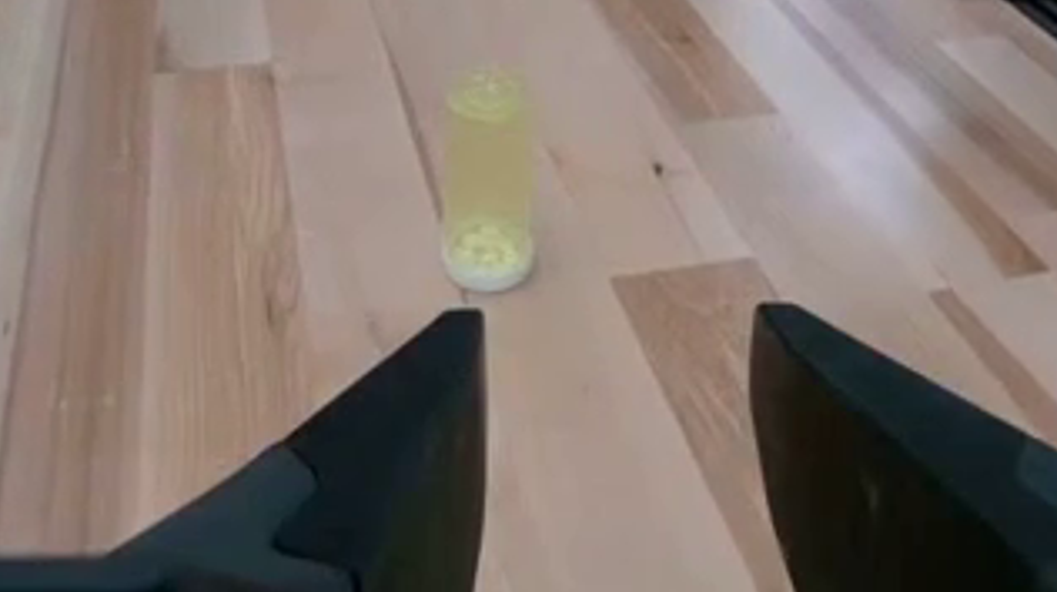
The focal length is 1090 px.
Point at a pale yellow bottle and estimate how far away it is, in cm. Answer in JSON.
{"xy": [493, 118], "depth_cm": 28.0}
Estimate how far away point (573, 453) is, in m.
0.265
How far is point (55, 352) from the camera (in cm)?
28.6
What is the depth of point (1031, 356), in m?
0.299
